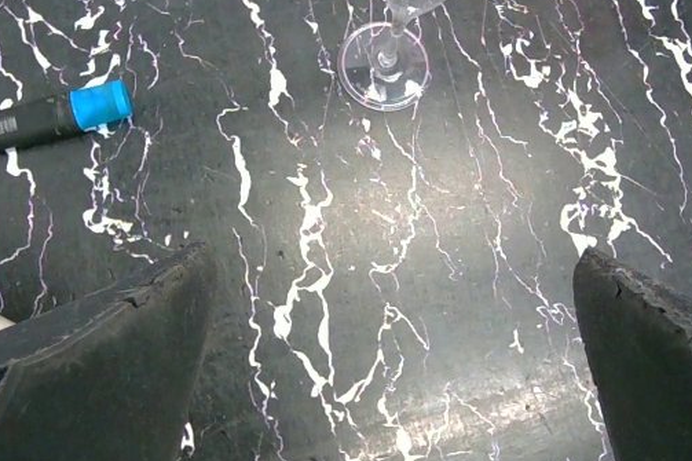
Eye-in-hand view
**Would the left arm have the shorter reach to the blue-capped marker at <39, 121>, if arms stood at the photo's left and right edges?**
yes

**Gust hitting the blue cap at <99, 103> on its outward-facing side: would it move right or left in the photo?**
right

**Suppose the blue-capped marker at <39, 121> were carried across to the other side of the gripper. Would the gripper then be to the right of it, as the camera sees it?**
no

